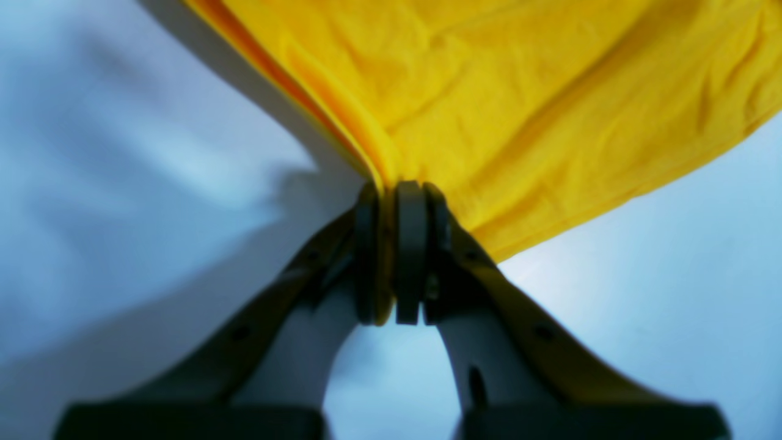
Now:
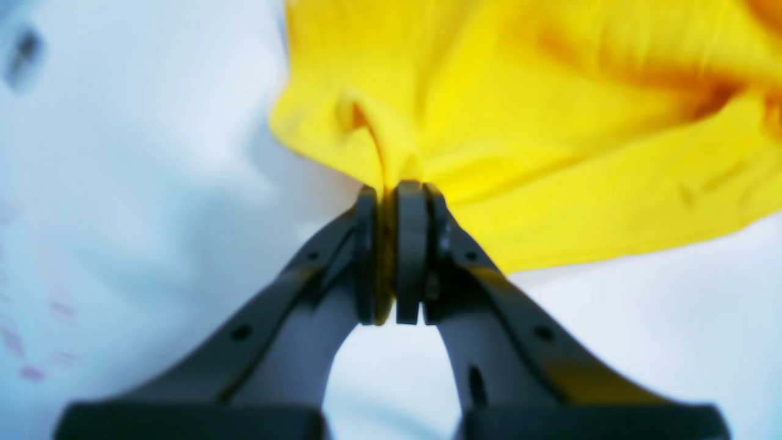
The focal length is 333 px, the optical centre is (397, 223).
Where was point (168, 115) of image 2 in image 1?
out of view
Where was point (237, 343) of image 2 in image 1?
on the gripper
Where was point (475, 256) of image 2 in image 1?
on the gripper
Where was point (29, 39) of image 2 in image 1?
out of view
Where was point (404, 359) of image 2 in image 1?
hidden
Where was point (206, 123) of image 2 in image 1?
out of view
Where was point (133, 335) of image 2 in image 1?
out of view
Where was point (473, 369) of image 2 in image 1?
on the gripper
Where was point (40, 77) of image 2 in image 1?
out of view
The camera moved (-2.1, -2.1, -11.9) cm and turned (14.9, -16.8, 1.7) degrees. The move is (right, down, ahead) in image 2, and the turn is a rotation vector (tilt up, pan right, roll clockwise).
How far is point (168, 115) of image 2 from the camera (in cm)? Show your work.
In image 1: out of view, so can't triangulate
Depth ≈ 29.6 cm
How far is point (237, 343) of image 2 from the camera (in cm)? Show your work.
In image 1: it moves with the camera, so can't triangulate
Depth ≈ 6.0 cm
